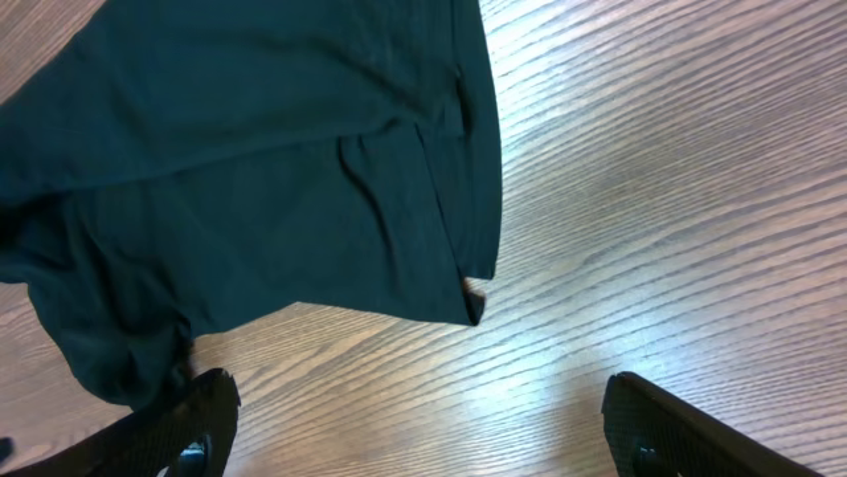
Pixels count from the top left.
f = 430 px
What's the planar correction from the current tool axis to the black fabric garment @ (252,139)? Reply in plain English.
=> To line the gripper up with the black fabric garment, it should move 13.3 centimetres to the left and 0.1 centimetres up.
Estimate how much forward motion is left before the fingertips draw even with the black fabric garment. Reply in plain English.
=> Depth-wise, along the approach, the black fabric garment lies in front of the fingers by 26.4 centimetres.
